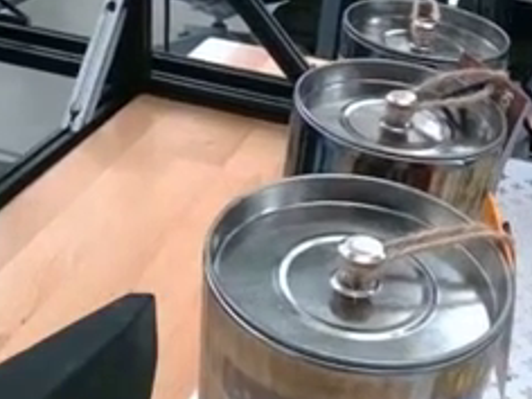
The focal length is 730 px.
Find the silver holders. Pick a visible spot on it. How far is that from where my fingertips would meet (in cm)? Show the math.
Where the fingertips would meet: at (380, 329), depth ≈ 10.9 cm
Silver holders: at (357, 375), depth ≈ 15.0 cm
Ahead = object depth - fingertip depth = 15.0 - 10.9 = 4.1 cm
Right of the fingertips ≈ -0.1 cm
Down from the fingertips ≈ 1.6 cm
Distance = √(ahead² + right² + down²) = √(4.1² + (-0.1)² + 1.6²) = 4.4 cm
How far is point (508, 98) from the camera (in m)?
0.26
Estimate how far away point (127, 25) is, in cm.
74.5
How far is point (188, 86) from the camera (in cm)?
78.2
